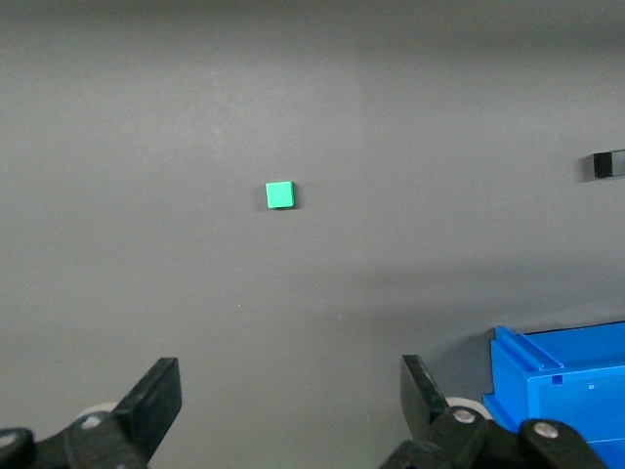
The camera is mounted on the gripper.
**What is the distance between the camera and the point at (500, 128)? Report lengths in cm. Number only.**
54.7

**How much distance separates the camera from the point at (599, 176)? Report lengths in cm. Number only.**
54.6

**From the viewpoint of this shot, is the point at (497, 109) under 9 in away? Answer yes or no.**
no

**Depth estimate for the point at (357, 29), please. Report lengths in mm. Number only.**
528

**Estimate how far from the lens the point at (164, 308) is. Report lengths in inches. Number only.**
23.7

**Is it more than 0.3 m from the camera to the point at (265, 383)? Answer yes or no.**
yes

